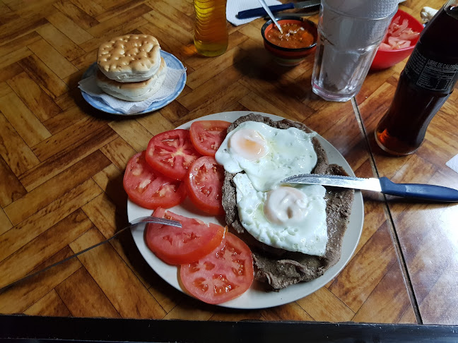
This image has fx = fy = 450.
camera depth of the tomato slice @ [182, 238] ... 512 millimeters
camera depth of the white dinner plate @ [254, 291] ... 492 millimeters
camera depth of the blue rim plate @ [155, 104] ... 685 millimeters
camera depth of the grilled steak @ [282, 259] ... 508 millimeters
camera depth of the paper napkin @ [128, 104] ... 677 millimeters
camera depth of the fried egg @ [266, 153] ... 587 millimeters
